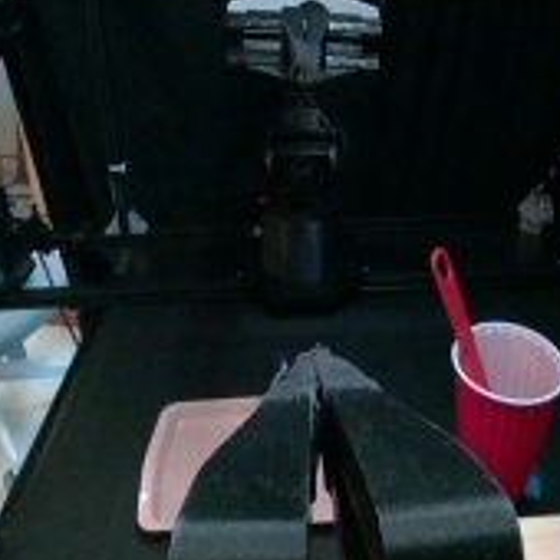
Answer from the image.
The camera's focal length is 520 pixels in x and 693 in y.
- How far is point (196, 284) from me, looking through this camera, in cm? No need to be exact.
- 80 cm.
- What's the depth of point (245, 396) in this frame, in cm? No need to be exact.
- 62 cm or so.
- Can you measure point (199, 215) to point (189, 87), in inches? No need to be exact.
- ~7 in
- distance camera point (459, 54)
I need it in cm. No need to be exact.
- 87 cm from the camera.
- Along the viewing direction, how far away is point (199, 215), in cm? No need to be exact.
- I'd estimate 96 cm.
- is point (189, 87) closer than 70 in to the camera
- Yes.
